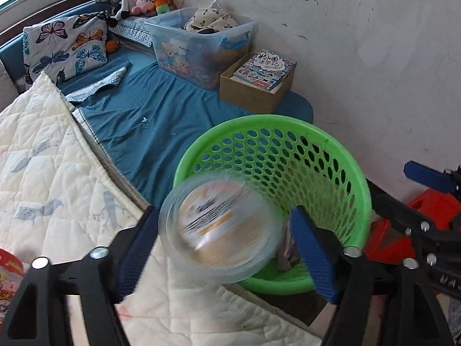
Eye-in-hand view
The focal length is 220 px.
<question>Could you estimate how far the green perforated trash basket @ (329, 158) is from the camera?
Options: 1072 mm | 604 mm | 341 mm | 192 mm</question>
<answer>341 mm</answer>
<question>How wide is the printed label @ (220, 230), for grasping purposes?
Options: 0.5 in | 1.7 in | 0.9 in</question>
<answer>1.7 in</answer>
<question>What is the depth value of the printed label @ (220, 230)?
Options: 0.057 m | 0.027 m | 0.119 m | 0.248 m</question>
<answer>0.119 m</answer>
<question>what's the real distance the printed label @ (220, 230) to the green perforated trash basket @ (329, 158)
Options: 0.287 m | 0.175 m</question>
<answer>0.287 m</answer>
